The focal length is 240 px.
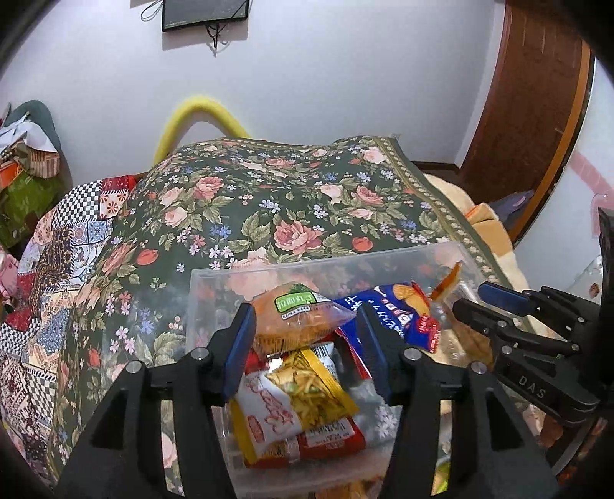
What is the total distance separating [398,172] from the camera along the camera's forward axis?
439mm

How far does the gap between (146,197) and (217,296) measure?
0.919 feet

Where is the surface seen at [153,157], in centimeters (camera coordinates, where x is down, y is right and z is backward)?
(-49.9, -84.7, -102.8)

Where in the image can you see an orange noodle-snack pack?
(299, 323)

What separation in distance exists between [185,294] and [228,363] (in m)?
0.18

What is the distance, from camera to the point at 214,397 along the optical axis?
5.9 centimetres

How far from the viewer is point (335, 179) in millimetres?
419

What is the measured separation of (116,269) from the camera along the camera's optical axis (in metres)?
0.22

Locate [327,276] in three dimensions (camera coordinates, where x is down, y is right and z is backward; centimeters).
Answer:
(2.3, 1.6, -19.5)

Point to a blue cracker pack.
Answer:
[403, 311]

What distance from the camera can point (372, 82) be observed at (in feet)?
3.68

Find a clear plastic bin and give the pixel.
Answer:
(326,265)

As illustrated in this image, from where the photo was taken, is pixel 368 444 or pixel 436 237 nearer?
pixel 368 444

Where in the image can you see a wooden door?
(530, 96)

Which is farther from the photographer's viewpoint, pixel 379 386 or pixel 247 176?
pixel 247 176

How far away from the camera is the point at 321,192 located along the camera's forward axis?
14.16 inches

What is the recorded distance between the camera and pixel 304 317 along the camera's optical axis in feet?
0.50

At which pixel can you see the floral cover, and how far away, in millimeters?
[269,200], 305 millimeters

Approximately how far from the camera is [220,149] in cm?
47.3

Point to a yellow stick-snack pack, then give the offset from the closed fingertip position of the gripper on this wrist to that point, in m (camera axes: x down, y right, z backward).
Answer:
(307, 392), offset (0.058, 0.000, -0.002)

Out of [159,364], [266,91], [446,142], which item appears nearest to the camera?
[159,364]

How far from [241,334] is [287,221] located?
0.715 ft

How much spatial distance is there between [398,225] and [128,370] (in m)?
0.34
